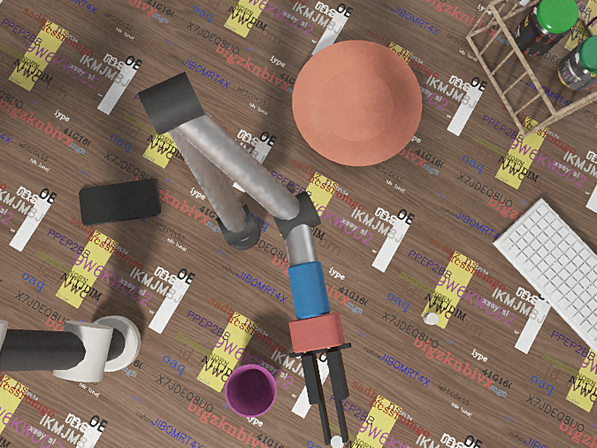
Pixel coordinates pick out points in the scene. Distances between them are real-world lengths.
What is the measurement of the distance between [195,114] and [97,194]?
0.563m

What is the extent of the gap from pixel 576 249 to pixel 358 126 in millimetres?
477

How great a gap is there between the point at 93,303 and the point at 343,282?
0.472m

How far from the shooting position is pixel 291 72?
4.036 ft

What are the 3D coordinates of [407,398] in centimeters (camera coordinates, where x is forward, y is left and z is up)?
(116.3, -20.2, -32.4)

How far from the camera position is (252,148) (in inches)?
47.68

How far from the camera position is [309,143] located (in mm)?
1192

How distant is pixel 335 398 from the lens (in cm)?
83.8

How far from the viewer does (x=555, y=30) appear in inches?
44.30

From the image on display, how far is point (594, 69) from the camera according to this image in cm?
113.6

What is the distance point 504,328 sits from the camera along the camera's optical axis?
3.873ft

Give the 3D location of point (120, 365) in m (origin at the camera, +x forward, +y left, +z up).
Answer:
(1.125, 0.320, -0.253)

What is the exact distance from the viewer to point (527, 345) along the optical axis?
1.178m

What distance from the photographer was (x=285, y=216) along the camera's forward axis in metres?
0.854

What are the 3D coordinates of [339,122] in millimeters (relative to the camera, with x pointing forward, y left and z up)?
(1216, -80, 199)
